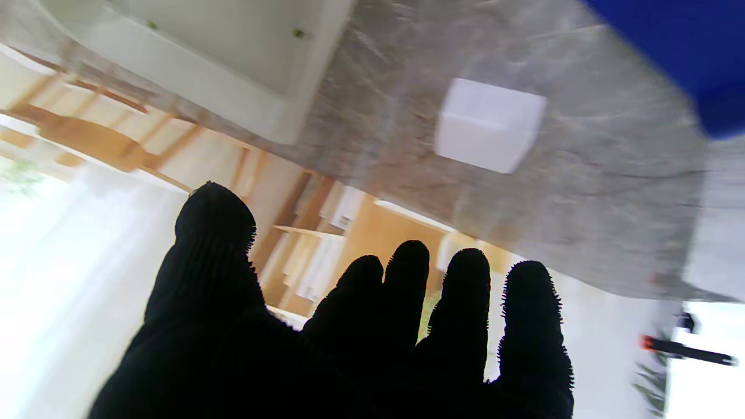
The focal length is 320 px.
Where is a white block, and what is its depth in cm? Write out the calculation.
Pixel: (490, 114)
Opposite edges: (440, 112), (534, 138)
Size in the image = √((534 − 440)² + (138 − 112)²) = 98 px
True size ≈ 5.9 cm
Depth = focal length × true size / size in the image = 320 × 5.9 / 98 = 19.3 cm
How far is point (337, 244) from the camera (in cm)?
48.3
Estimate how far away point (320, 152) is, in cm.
44.1
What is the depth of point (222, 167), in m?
0.509
